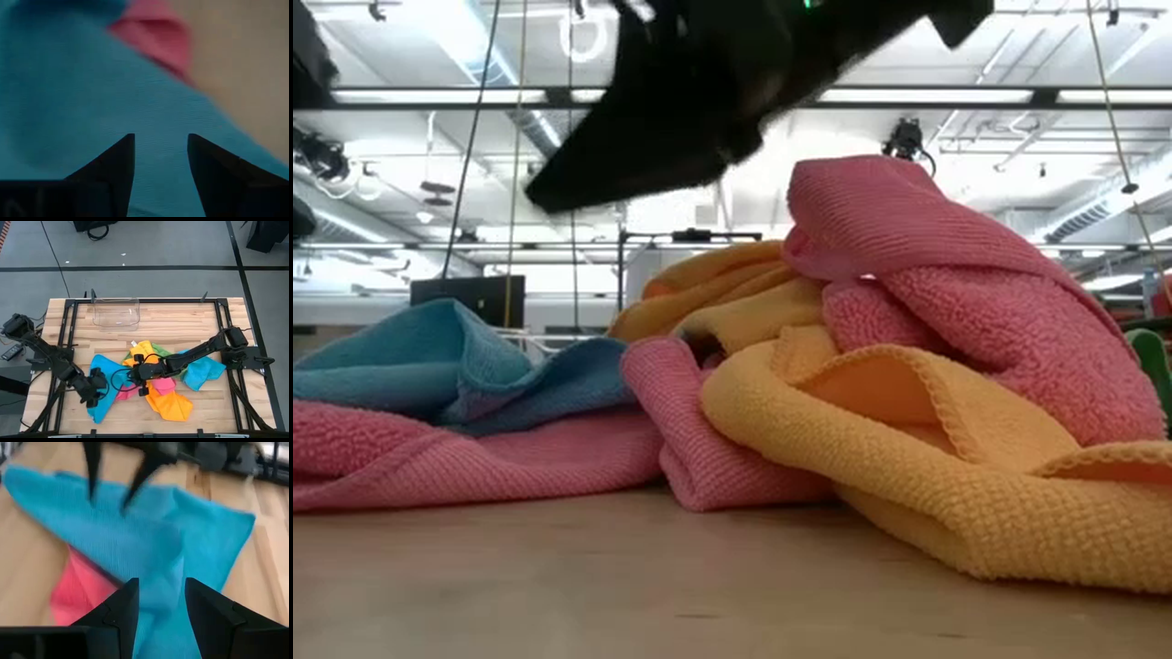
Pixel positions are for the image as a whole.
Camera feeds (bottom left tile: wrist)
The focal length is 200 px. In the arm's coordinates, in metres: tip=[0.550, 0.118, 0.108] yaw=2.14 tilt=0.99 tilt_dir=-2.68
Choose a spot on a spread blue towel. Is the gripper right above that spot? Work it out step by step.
Spread blue towel: at (154, 532)
Where the gripper would land: (141, 628)
Offset right in the image ≈ 0.012 m
Offset up in the image ≈ 0.116 m
Image right, in the arm's axes = (cos(yaw), sin(yaw)) = (cos(2.14), sin(2.14)) = (-0.539, 0.842)
Image up, in the arm's axes = (-sin(yaw), cos(yaw)) = (-0.842, -0.539)
Move = offset right · image right + offset up · image up = 0.012 · (-0.539, 0.842) + 0.116 · (-0.842, -0.539) = (-0.104, -0.052) m
Target = tip + move = (0.550, 0.118) + (-0.104, -0.052) = (0.446, 0.066) m
Distance to move = √((-0.104)² + (-0.052)²) = 0.116 m
Lined up (within 0.02 m)? 0.116 ≥ 0.02, so no
